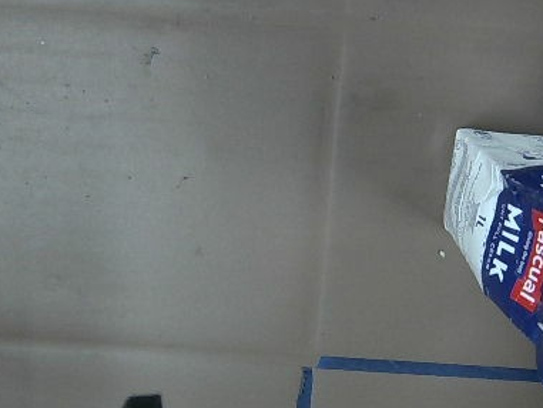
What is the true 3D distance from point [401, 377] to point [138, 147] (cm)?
around 24.4 centimeters
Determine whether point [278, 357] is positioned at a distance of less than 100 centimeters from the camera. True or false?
true
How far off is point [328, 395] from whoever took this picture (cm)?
around 48.2 centimeters
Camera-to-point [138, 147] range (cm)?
around 43.6 centimeters
